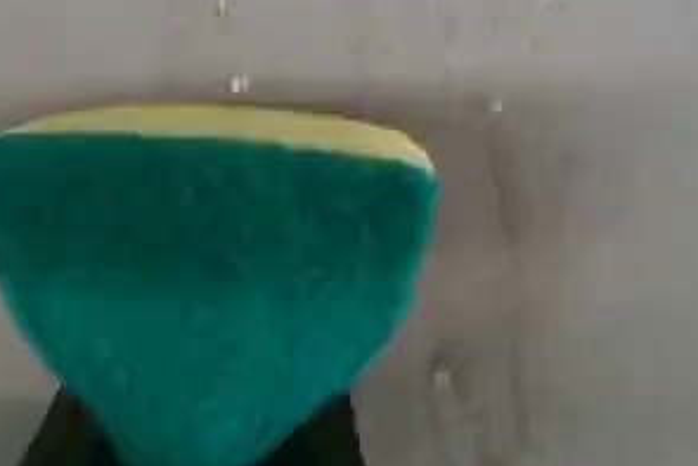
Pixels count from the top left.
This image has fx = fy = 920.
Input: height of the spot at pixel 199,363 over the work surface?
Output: 54 millimeters
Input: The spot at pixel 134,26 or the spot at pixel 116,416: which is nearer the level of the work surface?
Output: the spot at pixel 134,26
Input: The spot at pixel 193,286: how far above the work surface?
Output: 53 millimeters
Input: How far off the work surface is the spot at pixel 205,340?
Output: 54 millimeters
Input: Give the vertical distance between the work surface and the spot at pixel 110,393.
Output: 55 millimeters
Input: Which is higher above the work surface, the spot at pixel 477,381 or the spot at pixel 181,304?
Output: the spot at pixel 181,304
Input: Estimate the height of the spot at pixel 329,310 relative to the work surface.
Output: 51 millimeters
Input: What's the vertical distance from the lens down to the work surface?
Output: 163 millimeters
